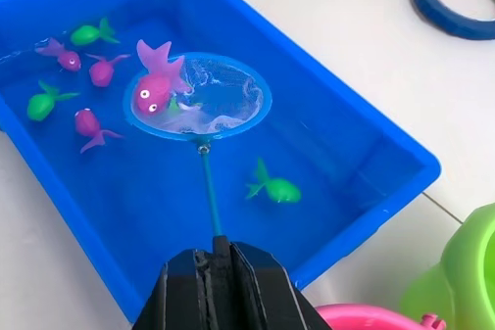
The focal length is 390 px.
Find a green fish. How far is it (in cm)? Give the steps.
Location: (87, 34)
Edge pixels: (73, 33), (113, 30)
Apparent size = √((113 - 73)² + (33 - 30)²) = 40 px
True size ≈ 3.4 cm
Distance from the camera = focal length × true size / apparent size = 390 × 3.4 / 40 = 33.1 cm
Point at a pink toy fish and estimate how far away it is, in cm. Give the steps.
Location: (70, 61)
Edge pixels: (46, 46), (81, 66)
Apparent size = √((81 - 46)² + (66 - 46)²) = 40 px
True size ≈ 3.1 cm
Distance from the camera = focal length × true size / apparent size = 390 × 3.1 / 40 = 30.2 cm
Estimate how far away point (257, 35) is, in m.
0.277
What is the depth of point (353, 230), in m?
0.204
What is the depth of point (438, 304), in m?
0.203
